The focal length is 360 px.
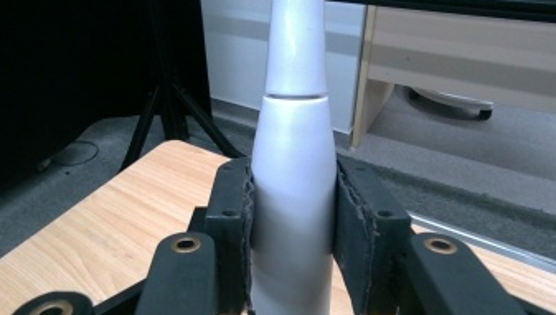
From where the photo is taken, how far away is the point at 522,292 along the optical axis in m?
0.362

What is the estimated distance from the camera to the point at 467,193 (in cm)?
130.8

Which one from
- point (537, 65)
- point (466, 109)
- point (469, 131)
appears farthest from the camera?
point (466, 109)

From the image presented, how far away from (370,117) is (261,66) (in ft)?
1.725

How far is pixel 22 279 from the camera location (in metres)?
0.376

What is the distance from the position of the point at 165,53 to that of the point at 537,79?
1231mm

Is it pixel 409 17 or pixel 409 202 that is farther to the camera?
pixel 409 202

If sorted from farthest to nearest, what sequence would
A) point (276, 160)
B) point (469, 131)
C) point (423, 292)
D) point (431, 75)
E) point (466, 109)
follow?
point (466, 109) > point (469, 131) > point (431, 75) > point (276, 160) > point (423, 292)

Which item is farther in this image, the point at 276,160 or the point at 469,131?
the point at 469,131

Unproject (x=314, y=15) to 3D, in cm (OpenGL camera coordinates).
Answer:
(0.8, 3.3, -8.6)

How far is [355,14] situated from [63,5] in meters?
1.039

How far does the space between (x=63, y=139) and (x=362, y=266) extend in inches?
64.12

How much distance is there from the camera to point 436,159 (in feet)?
4.824

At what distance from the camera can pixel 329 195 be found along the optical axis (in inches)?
3.62

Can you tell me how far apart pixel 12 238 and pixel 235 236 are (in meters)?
1.442

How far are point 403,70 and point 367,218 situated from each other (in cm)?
133.1

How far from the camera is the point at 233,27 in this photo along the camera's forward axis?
1499 millimetres

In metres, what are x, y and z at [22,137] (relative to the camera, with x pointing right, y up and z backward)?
(-0.953, 0.074, -1.282)

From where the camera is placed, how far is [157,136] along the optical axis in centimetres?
169.2

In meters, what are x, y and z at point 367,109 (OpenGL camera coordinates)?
(0.370, 0.199, -1.522)

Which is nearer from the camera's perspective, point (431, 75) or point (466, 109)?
point (431, 75)

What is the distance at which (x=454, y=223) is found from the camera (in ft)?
3.932

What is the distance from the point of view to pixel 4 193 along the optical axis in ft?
4.424
